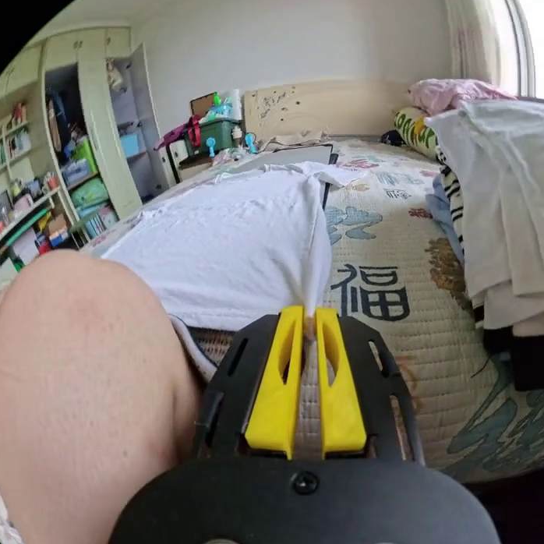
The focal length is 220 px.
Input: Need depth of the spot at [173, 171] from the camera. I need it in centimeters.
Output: Close to 398.3 centimeters.
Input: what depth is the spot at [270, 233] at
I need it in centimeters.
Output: That's 58.5 centimeters.
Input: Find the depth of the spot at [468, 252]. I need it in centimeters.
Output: I'd estimate 25.1 centimeters.
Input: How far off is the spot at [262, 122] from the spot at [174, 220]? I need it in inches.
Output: Best guess: 147.5 inches.
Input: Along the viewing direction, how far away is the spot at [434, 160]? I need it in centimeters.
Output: It's about 161.9 centimeters away.
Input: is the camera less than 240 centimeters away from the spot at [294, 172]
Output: yes
